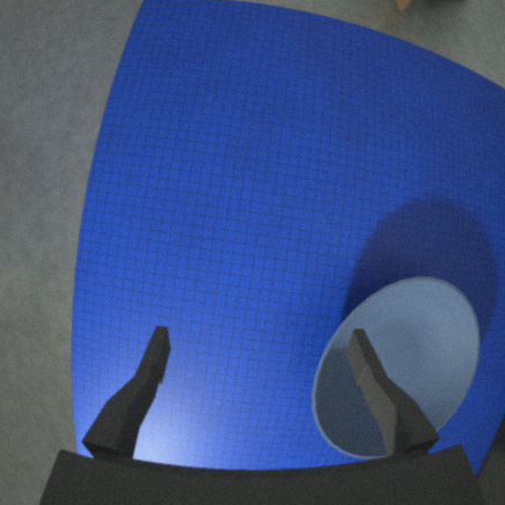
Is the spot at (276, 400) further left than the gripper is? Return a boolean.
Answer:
False
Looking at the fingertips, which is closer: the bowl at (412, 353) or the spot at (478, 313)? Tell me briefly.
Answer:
Nearer: the bowl
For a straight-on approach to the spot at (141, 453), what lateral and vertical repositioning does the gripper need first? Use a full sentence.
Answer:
Move the gripper 0.119 metres to the left and 0.234 metres down.
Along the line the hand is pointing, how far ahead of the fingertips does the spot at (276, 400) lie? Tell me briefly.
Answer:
Approx. 0.079 metres.
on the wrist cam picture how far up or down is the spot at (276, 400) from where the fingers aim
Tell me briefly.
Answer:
0.169 metres down in the tool frame.
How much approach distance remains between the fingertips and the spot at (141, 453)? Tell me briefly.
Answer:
0.038 metres in the pointing direction.
